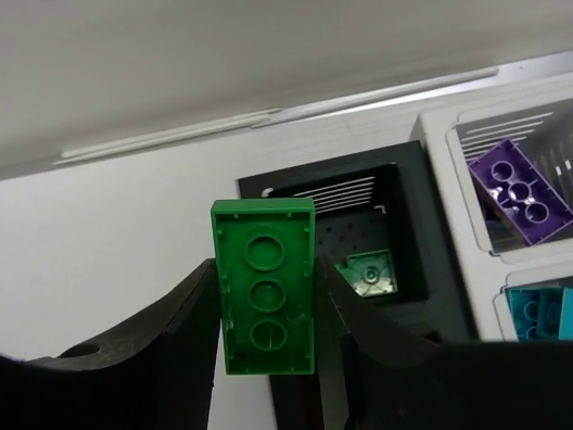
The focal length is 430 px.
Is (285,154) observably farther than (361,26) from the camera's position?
Yes

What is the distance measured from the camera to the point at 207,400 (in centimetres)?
11.5

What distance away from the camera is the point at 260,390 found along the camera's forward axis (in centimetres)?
34.9

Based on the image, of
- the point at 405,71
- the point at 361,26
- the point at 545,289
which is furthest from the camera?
the point at 405,71

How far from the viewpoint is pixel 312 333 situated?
0.483 ft

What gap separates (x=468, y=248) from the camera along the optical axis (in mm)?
222

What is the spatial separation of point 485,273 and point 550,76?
0.258 m

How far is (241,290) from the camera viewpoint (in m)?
0.142

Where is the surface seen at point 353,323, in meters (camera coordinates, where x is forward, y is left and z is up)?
(0.088, -0.014, -0.022)

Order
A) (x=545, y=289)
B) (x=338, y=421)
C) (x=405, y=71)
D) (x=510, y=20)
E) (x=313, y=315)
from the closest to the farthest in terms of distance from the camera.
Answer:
(x=338, y=421) → (x=313, y=315) → (x=545, y=289) → (x=510, y=20) → (x=405, y=71)

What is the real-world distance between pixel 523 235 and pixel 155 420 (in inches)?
9.87

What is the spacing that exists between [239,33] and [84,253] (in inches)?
9.65

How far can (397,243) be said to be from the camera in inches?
11.86

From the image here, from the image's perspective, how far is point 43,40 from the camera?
27.3cm

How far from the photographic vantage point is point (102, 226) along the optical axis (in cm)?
39.8

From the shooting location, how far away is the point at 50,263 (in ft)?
1.309

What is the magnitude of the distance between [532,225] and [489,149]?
0.053 meters

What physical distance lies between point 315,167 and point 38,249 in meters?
0.305

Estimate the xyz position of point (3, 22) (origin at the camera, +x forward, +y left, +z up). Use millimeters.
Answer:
(252, 169, 115)

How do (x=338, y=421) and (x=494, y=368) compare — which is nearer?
(x=494, y=368)

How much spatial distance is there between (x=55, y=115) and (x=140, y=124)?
7.3cm

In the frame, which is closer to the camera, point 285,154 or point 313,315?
point 313,315

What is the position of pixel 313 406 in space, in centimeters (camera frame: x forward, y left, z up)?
(22.4, -1.4, -10.0)
